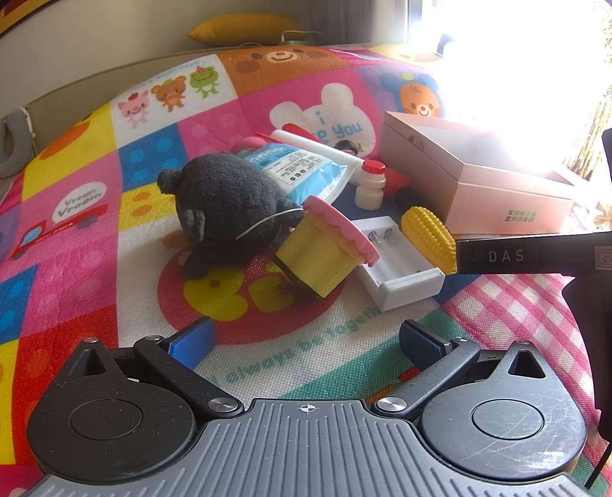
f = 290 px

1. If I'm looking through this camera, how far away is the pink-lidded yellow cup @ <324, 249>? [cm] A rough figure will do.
15 cm
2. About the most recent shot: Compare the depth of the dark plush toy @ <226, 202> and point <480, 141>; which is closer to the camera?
the dark plush toy @ <226, 202>
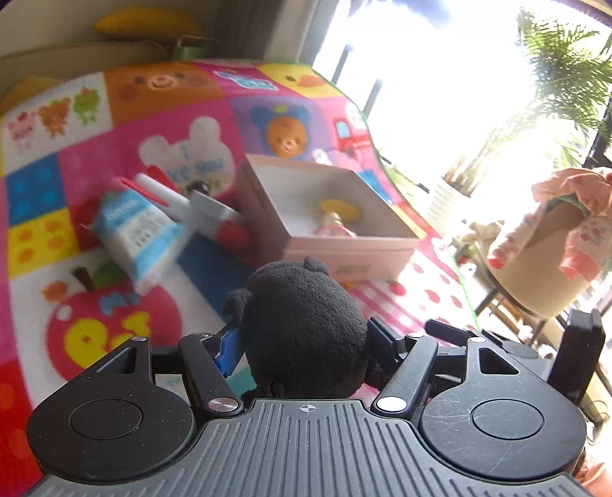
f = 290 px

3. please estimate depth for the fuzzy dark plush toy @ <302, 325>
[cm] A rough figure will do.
12 cm
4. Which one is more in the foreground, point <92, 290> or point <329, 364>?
point <329, 364>
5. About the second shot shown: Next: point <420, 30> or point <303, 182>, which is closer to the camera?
point <303, 182>
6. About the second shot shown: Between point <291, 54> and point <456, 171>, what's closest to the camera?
point <291, 54>
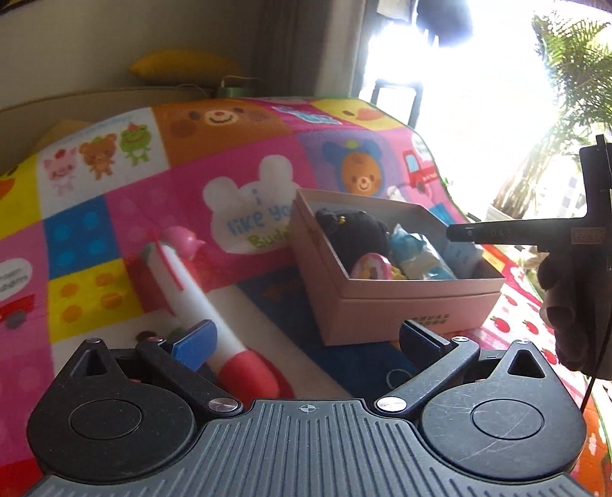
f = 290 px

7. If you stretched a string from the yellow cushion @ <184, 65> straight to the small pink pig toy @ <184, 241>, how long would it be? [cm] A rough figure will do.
80 cm
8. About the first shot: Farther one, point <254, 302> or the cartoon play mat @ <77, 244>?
the cartoon play mat @ <77, 244>
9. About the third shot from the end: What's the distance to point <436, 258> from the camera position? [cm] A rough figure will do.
19 cm
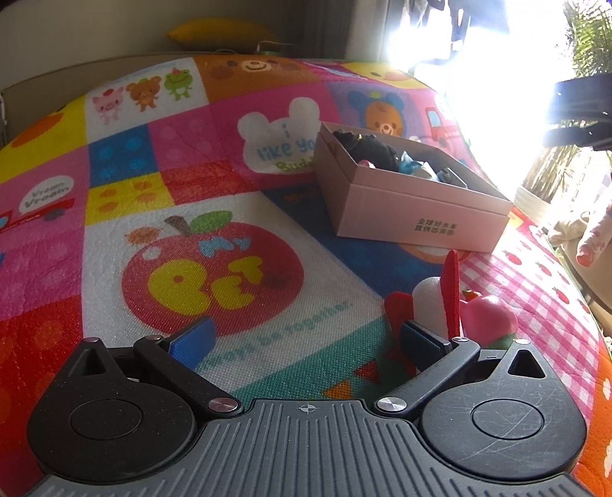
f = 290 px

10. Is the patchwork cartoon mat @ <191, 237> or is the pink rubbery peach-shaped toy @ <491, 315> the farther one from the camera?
the patchwork cartoon mat
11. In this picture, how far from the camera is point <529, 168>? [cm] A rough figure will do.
136 cm
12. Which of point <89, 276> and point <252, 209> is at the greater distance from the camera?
point <252, 209>
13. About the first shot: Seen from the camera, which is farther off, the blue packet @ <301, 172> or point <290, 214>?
the blue packet @ <301, 172>
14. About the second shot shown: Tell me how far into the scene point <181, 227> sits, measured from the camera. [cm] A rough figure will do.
27 cm
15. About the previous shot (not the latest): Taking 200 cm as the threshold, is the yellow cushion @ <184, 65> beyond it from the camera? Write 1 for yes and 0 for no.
0
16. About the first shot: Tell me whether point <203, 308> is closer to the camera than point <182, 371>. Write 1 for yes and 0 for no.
0
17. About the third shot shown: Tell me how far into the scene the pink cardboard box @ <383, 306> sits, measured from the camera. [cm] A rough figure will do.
22 cm
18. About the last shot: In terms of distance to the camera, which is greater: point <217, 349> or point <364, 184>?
point <364, 184>
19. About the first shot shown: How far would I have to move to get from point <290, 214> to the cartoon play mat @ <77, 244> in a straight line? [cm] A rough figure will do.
22 cm
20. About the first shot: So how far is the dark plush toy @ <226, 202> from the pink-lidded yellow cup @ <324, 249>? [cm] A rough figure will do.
6 cm
